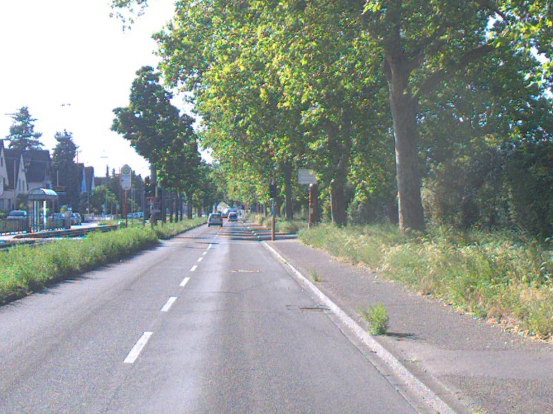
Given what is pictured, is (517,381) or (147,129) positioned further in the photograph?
(147,129)

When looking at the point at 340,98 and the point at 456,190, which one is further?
the point at 456,190

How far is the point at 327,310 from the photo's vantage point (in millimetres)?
18810

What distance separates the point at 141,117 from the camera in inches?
2914

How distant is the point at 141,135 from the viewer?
74.6m

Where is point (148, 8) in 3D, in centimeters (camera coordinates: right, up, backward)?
(-321, 475, -2761)

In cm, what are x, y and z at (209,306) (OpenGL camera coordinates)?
(-116, -164, -1898)

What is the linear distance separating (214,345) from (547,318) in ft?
13.0

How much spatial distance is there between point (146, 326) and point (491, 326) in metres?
4.76

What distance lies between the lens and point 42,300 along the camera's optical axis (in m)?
19.8

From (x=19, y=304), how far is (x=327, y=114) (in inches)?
724

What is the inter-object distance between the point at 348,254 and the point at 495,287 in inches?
622

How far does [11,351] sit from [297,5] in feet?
44.1

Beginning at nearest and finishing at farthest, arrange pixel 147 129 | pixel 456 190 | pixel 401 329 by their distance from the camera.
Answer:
1. pixel 401 329
2. pixel 456 190
3. pixel 147 129

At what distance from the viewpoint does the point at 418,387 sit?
10.2 metres

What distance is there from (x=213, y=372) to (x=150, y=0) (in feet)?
50.5

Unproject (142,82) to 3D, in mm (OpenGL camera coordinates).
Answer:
(-9160, 8155, -75180)

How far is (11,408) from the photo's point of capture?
887 cm

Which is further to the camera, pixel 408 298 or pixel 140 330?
pixel 408 298

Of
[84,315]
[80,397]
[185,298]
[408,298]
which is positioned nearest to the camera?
[80,397]

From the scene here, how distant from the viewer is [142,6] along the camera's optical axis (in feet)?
90.6

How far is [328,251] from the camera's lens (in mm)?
38033

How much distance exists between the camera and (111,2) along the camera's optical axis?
25.7 m
